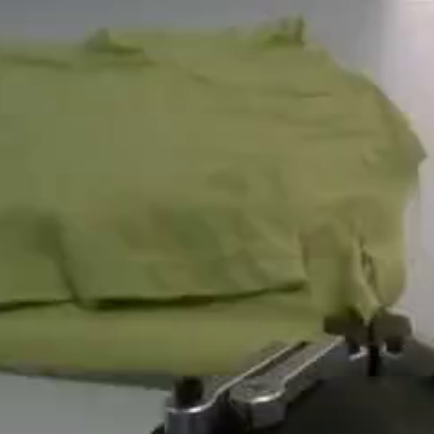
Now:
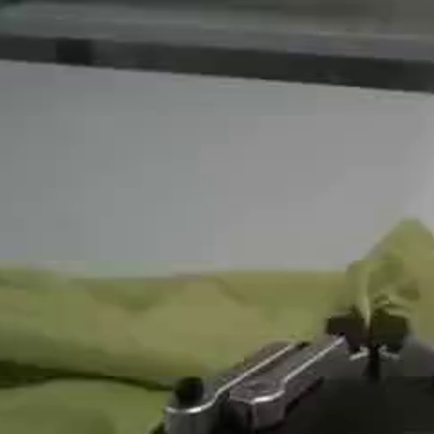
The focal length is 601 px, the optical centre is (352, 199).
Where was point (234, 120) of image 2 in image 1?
[158, 15]
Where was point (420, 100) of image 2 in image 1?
out of view
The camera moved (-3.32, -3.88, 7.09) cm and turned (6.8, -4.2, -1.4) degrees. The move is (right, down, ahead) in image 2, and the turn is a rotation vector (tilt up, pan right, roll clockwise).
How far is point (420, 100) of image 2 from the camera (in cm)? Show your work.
In image 1: out of view, so can't triangulate
Depth ≈ 56.1 cm
